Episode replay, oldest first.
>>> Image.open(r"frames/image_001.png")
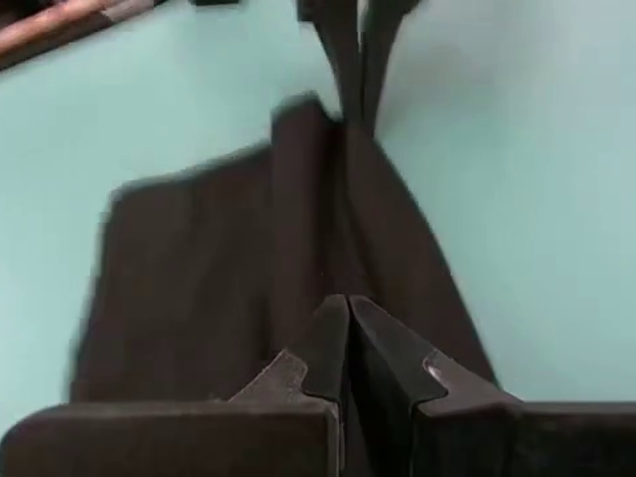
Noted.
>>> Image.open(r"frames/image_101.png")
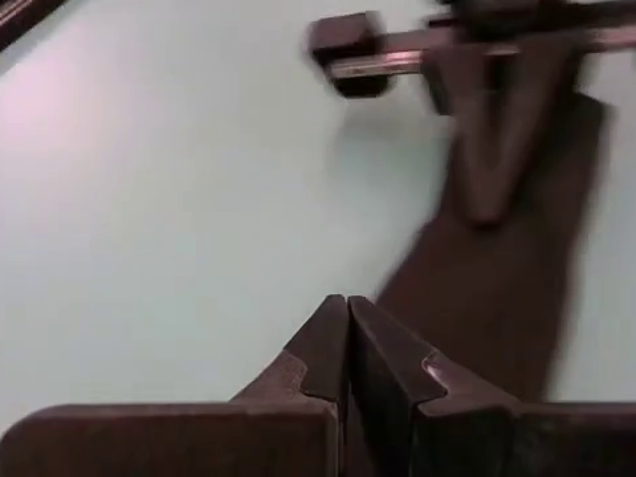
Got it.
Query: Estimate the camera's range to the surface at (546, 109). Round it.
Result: 7 inches
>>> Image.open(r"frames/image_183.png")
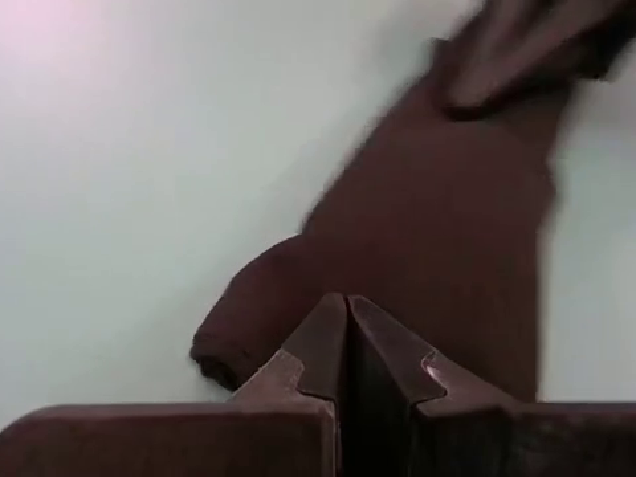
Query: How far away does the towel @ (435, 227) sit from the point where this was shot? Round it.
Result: 6 inches
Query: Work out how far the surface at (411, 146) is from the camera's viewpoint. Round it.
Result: 7 inches
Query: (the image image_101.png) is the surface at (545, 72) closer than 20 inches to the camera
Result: yes
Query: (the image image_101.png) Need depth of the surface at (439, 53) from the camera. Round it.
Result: 8 inches
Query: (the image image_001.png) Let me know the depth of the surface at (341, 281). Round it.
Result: 9 inches
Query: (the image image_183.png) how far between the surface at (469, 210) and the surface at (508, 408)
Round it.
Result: 5 inches
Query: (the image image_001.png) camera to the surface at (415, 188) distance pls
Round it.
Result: 9 inches
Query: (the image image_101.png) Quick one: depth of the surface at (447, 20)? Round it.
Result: 8 inches
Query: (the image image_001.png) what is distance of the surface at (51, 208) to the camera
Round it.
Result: 13 inches
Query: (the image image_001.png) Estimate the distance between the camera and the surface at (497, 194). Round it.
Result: 9 inches
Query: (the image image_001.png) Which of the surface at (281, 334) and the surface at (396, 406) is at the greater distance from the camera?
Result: the surface at (281, 334)
